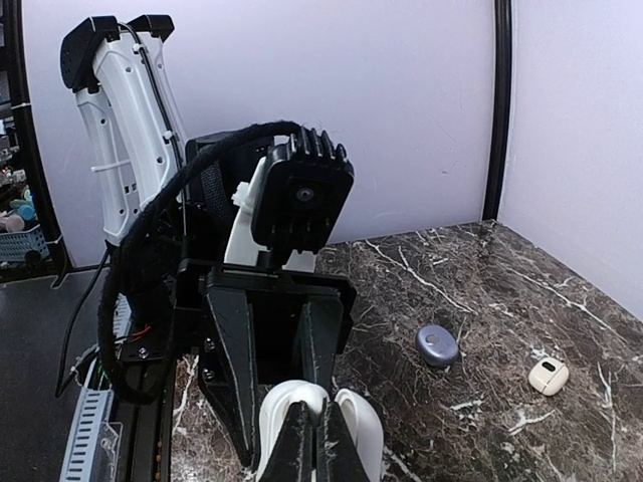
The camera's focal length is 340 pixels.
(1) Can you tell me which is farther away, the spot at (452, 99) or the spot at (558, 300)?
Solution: The spot at (452, 99).
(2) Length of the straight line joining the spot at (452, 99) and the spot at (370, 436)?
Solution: 29.6 in.
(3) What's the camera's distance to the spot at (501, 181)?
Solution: 30.1 in.
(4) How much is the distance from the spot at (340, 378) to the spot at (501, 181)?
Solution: 26.1 in.
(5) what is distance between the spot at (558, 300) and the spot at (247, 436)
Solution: 21.9 in.
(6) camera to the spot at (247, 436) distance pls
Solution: 4.4 in.
